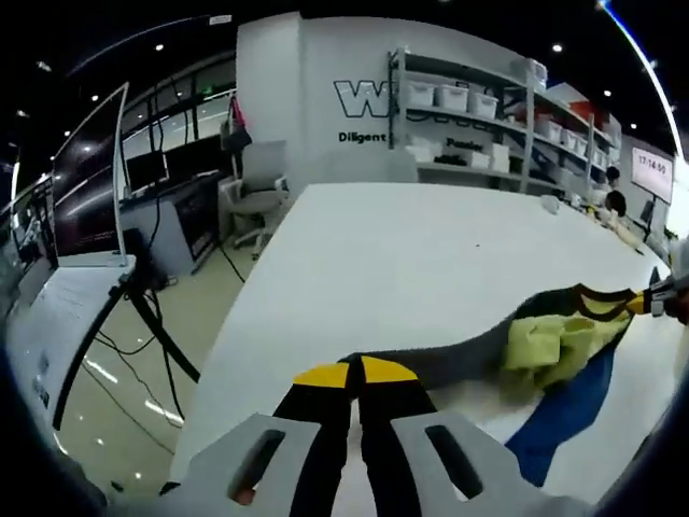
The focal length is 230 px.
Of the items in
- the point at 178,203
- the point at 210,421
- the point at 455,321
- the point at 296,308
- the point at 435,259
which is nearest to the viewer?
the point at 210,421

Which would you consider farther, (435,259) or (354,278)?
(435,259)

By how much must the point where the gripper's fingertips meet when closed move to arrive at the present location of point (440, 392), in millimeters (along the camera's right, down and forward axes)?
(101, 94, 78)

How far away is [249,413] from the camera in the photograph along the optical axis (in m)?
0.184

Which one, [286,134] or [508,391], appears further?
[286,134]

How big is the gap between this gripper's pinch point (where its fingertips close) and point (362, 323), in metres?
0.180

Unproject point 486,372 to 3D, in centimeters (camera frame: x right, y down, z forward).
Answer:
(16.2, 13.5, 21.2)

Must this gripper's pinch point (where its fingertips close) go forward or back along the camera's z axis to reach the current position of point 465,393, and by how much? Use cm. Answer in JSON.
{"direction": "forward", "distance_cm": 7.1}

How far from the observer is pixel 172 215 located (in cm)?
135.0

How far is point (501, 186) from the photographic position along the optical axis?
7.850 feet

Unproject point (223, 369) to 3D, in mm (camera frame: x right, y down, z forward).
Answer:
(-157, 138, 228)

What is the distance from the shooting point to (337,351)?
26.1cm

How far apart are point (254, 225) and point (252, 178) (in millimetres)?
506

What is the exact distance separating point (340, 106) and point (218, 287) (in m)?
2.185

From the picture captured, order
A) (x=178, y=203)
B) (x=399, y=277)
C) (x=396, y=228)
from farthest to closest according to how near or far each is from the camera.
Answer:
(x=178, y=203)
(x=396, y=228)
(x=399, y=277)

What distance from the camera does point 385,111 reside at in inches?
85.21

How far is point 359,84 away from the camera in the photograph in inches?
78.51

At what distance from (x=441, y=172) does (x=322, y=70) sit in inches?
71.28

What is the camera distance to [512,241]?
1.601 feet

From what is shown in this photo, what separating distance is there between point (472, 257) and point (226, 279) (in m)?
1.772

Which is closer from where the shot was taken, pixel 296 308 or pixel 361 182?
pixel 296 308

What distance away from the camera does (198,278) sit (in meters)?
1.676

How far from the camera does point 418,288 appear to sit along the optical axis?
35.8 cm

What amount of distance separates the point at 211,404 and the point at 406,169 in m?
1.167

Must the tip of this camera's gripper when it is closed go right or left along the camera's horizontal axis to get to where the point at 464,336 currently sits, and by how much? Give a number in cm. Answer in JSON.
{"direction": "right", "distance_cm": 15.5}

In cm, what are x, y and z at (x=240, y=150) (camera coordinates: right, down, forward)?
(-108.6, -107.4, 190.8)

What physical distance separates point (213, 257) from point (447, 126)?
2966 mm
